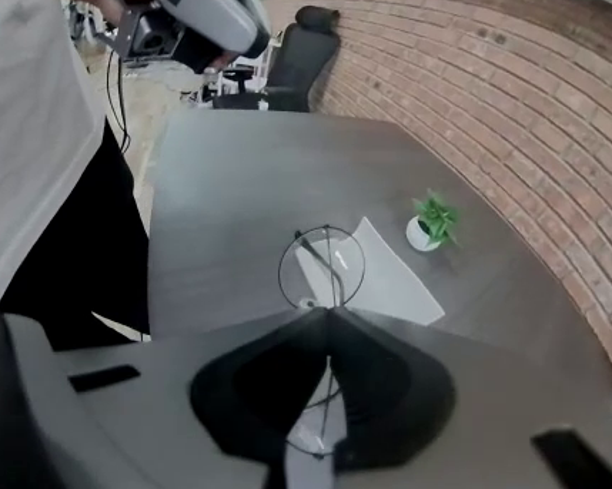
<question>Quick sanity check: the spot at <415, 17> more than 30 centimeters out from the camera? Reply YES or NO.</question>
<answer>YES</answer>
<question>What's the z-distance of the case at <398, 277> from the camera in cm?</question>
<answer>25.0 centimeters</answer>
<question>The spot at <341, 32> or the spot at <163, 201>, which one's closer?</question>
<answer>the spot at <163, 201></answer>
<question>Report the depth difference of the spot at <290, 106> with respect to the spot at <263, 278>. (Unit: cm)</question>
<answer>87.7 centimeters</answer>
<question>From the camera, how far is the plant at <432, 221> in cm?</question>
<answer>28.0 centimeters</answer>
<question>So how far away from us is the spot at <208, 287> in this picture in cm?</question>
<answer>24.1 centimeters</answer>
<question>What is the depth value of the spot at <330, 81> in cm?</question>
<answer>110.7 centimeters</answer>
